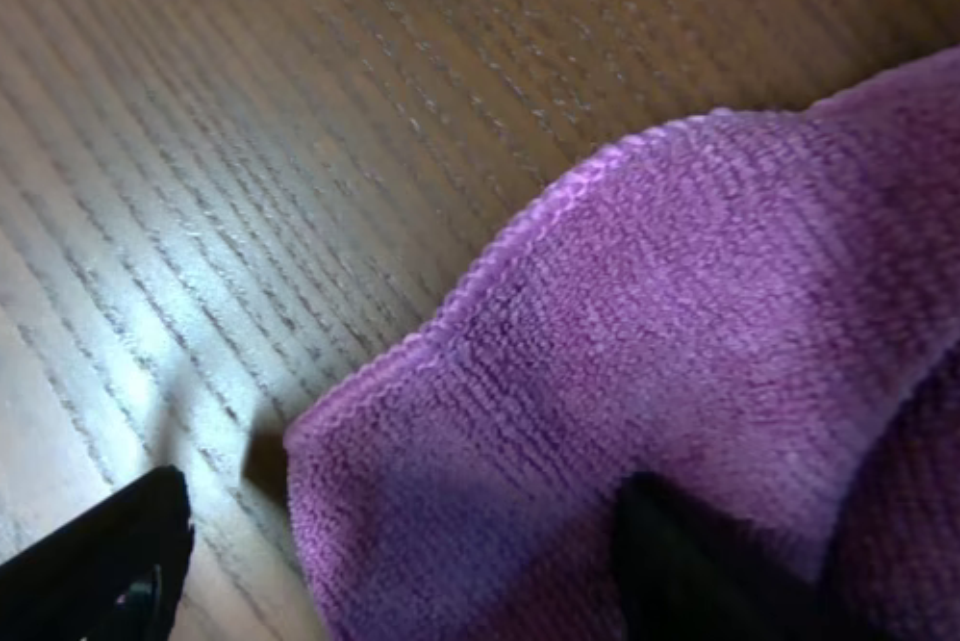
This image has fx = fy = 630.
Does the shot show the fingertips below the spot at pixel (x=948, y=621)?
No.
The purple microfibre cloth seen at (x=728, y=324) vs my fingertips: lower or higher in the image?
Higher.
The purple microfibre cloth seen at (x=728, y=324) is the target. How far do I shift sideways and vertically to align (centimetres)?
Right 4.6 cm; up 3.1 cm.
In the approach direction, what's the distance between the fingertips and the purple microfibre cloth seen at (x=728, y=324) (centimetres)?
Approximately 0.6 cm.
